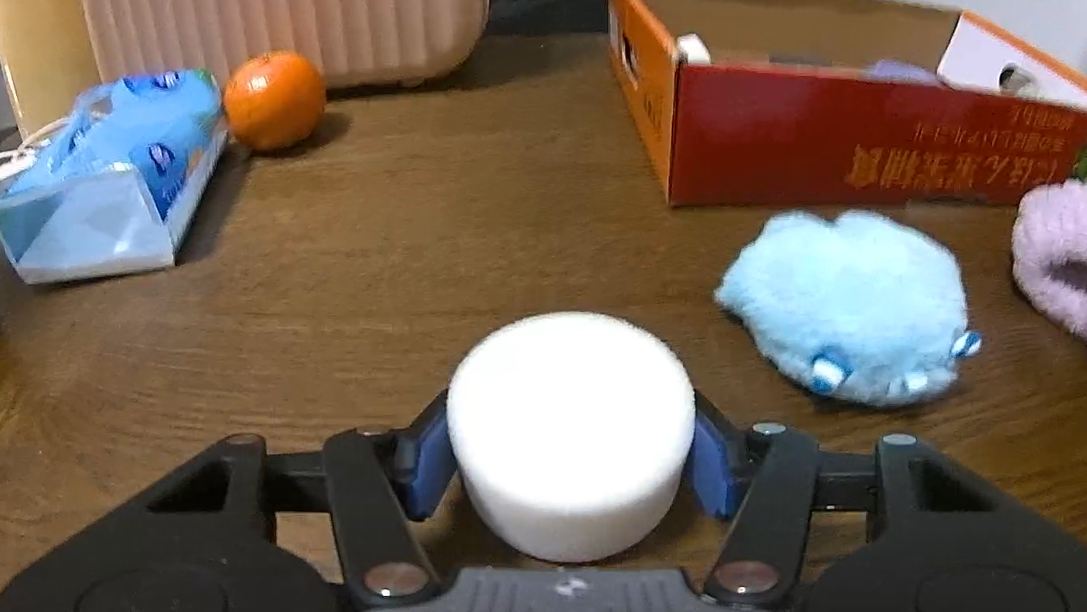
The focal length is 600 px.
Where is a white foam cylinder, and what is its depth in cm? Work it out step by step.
Location: (570, 410)
Endpoints: (452, 447), (692, 427)
Apparent span = sqrt((692 - 452)^2 + (447 - 427)^2) = 241 px
Actual span: about 5.1 cm
Depth = focal length * actual span / apparent span = 600 * 5.1 / 241 = 12.7 cm
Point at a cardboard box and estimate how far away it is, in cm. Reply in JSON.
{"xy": [784, 120], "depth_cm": 24.1}
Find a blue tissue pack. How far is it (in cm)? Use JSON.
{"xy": [105, 200], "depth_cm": 20.2}
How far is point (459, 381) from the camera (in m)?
0.131
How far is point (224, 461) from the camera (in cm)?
8.4
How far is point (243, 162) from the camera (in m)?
0.310
